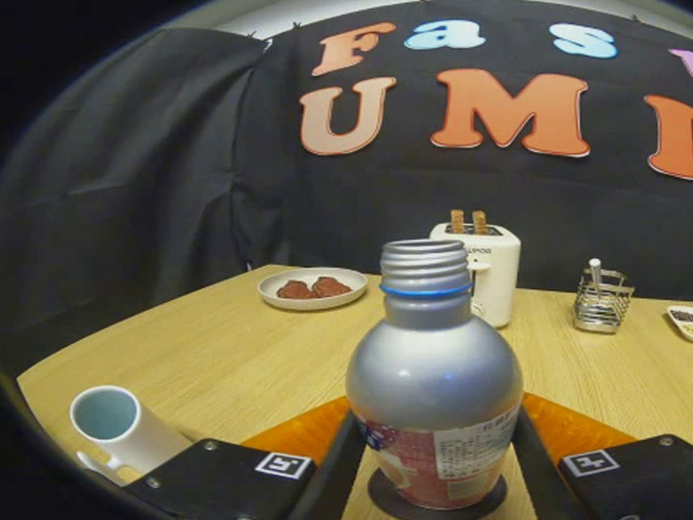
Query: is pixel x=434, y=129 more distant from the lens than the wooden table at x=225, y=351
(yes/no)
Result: yes
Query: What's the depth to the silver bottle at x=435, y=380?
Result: roughly 0.088 meters
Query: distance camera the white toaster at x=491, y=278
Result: roughly 0.406 meters
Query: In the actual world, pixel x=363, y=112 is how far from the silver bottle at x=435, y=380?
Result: roughly 0.831 meters
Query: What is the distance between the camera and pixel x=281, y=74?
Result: roughly 0.860 meters
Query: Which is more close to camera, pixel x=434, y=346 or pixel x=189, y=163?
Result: pixel x=434, y=346
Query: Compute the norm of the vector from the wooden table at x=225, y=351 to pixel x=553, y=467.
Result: roughly 0.412 meters
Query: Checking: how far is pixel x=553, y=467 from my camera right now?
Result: roughly 0.058 meters
